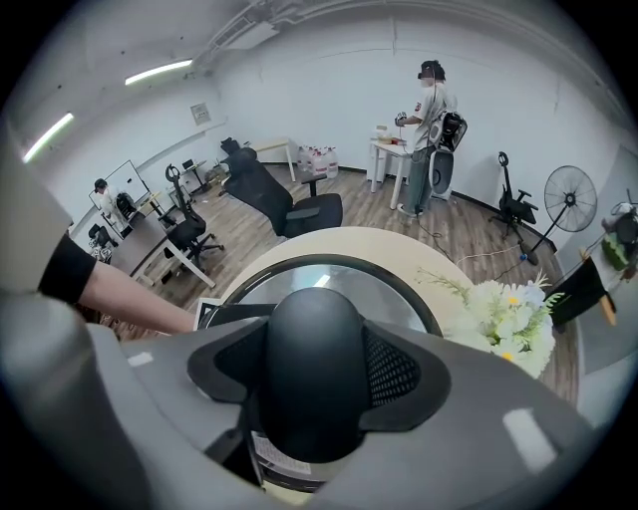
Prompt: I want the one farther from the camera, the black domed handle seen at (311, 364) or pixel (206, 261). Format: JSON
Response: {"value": "pixel (206, 261)"}

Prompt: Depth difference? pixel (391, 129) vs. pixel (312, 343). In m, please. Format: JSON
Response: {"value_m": 1.815}

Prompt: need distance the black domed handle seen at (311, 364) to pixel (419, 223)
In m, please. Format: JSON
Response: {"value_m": 2.065}

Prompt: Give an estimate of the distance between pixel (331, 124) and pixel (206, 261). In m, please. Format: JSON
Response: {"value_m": 3.066}

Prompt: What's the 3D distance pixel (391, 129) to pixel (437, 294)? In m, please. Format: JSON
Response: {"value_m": 2.654}

